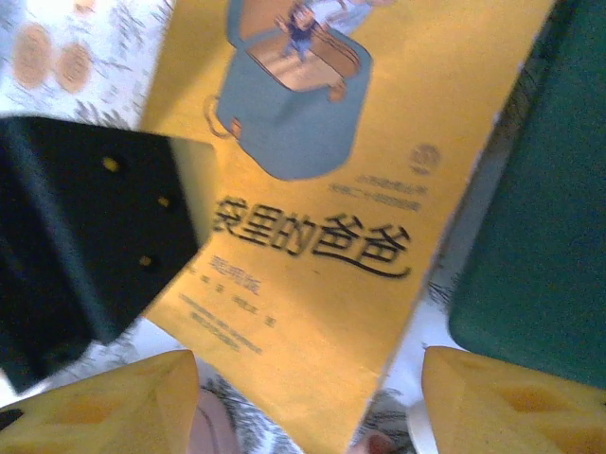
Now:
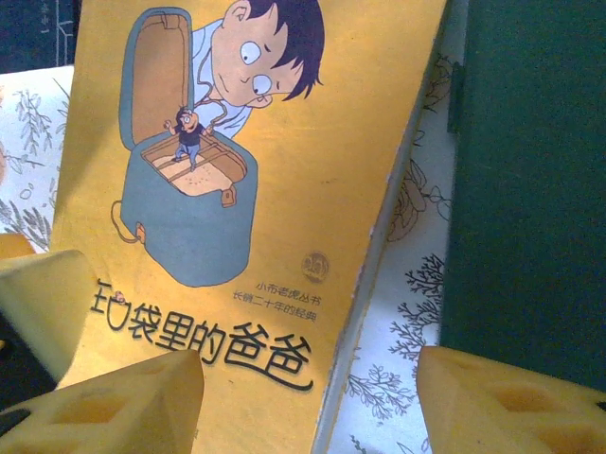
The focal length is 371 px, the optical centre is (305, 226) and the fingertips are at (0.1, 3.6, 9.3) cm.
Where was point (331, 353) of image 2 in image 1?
[434, 240]
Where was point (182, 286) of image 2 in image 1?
[274, 179]
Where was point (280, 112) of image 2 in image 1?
[403, 10]
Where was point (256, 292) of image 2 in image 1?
[355, 185]
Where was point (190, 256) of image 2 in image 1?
[287, 150]
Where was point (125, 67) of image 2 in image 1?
out of view
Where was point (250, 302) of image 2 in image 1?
[347, 194]
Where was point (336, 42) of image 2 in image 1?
out of view
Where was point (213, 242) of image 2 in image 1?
[313, 136]
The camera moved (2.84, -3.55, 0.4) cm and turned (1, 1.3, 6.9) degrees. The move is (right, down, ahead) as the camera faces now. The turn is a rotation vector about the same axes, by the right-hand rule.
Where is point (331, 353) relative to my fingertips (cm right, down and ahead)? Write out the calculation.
In image 1: (434, 240)
Lens distortion: small
With the camera's turn undone = (434, 240) rotated by (-1, -1.3, -6.9) degrees = (426, 231)
Disparity in y = 231 - 353 = -122 px
Pixels from centre = 231 - 226 = 5 px
Depth = (focal length · move down - pixels from centre · move ahead) / disparity = (371 · (-3.55) - 5 · 0.4) / (-122) = (-1317.05 - 2) / (-122) = -1319.05 / (-122) = 10.8 cm
Right of the camera = (x - centre x) · depth / focal length = (331 - 305) · 10.8 / 371 = 0.8 cm
Down from the camera = (y - centre y) · depth / focal length = (353 - 226) · 10.8 / 371 = 3.7 cm
Offset = (right, down, depth) - fingertips = (0.8, 3.7, 10.8) - (0.1, 3.6, 9.3) = (0.7, 0.1, 1.5) cm
Between the fingers? maybe
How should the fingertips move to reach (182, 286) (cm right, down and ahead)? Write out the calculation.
In image 1: (274, 179)
Lens distortion: small
With the camera's turn undone = (274, 179) rotated by (-1, -1.3, -6.9) degrees = (261, 190)
Disparity in y = 190 - 286 = -96 px
Pixels from centre = 190 - 226 = -36 px
Depth = (focal length · move down - pixels from centre · move ahead) / disparity = (371 · (-3.55) - (-36) · 0.4) / (-96) = (-1317.05 - (-14.4)) / (-96) = -1302.65 / (-96) = 13.6 cm
Right of the camera = (x - centre x) · depth / focal length = (182 - 305) · 13.6 / 371 = -4.5 cm
Down from the camera = (y - centre y) · depth / focal length = (286 - 226) · 13.6 / 371 = 2.2 cm
Offset = (right, down, depth) - fingertips = (-4.5, 2.2, 13.6) - (0.1, 3.6, 9.3) = (-4.6, -1.4, 4.3) cm
Between the fingers? no
